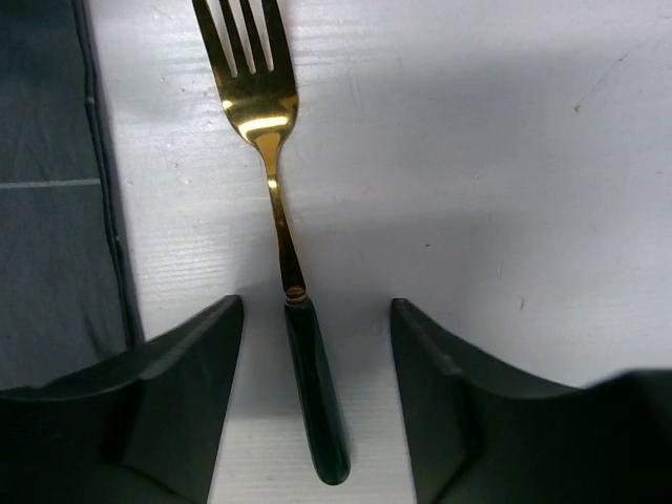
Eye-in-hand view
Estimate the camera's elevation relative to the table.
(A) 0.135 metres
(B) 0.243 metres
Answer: A
